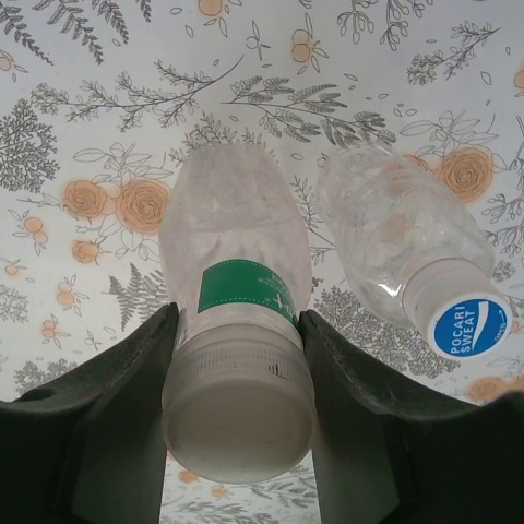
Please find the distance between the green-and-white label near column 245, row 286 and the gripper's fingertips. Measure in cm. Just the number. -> 1.9
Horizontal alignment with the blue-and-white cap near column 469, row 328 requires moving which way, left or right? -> right
